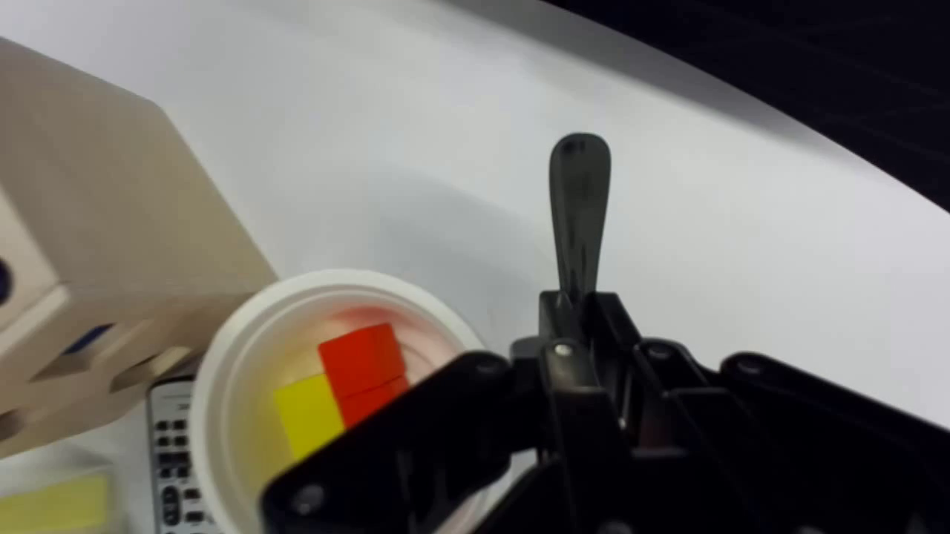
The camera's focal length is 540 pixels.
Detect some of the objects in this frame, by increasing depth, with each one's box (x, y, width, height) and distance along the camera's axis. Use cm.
1. wooden shape sorter box: [0, 39, 275, 418], 20.8 cm
2. white bowl: [189, 270, 299, 264], 25.6 cm
3. yellow block: [274, 375, 70, 85], 27.2 cm
4. red block: [318, 323, 87, 77], 27.4 cm
5. remote control: [147, 377, 73, 157], 29.4 cm
6. yellow block: [0, 474, 109, 60], 31.8 cm

